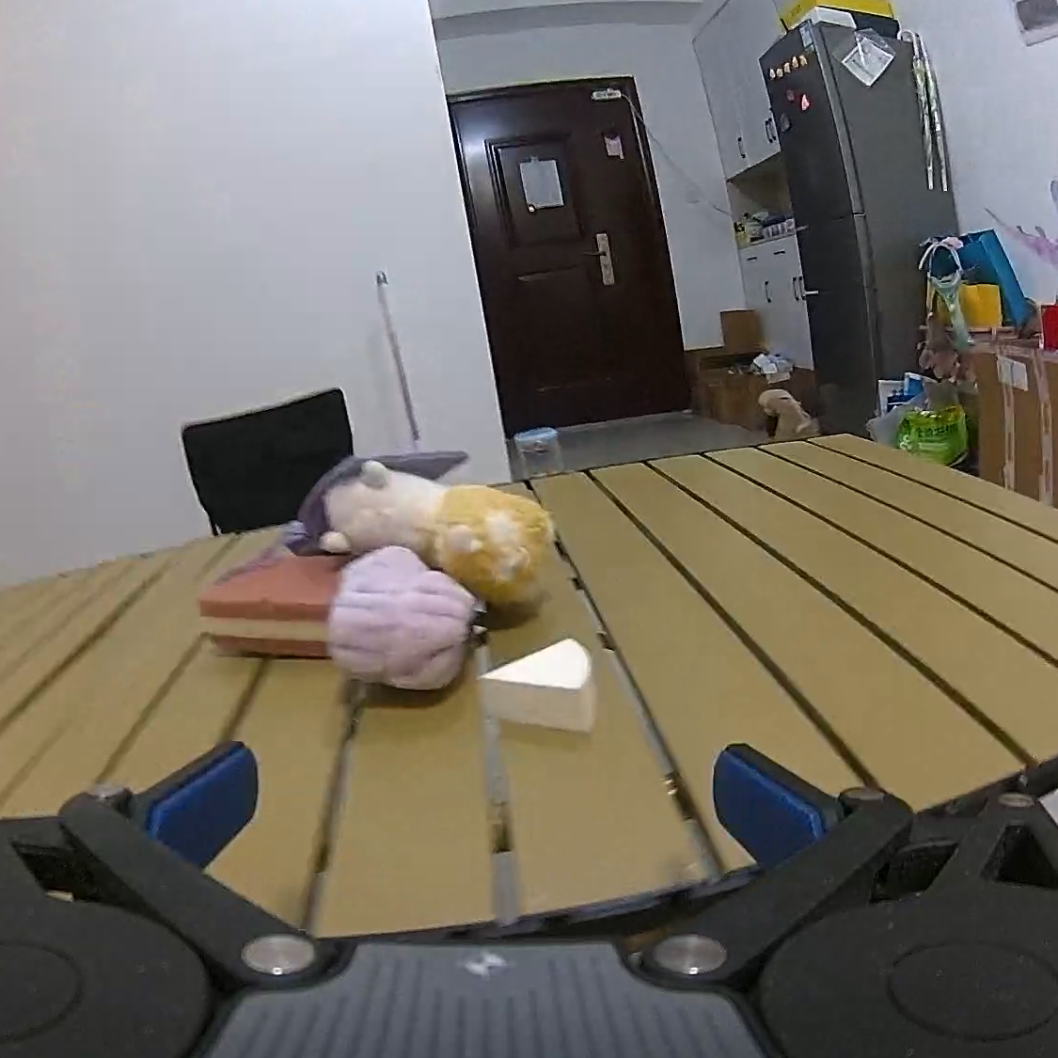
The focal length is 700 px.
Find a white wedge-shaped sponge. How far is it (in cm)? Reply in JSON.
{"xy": [541, 685], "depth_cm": 25.6}
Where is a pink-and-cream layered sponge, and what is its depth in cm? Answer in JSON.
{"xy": [266, 614], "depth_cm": 35.5}
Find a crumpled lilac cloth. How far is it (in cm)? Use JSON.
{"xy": [402, 619], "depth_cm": 28.0}
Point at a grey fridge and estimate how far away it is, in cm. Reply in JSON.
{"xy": [859, 217], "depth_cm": 205.2}
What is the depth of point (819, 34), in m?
1.787
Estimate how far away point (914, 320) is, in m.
2.155
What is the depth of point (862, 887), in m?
0.069
